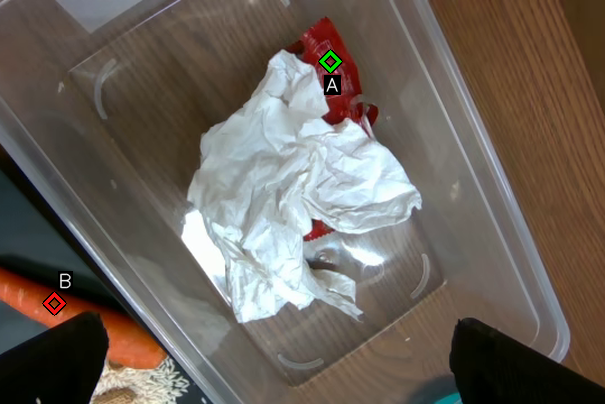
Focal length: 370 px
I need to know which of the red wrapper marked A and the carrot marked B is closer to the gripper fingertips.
The red wrapper.
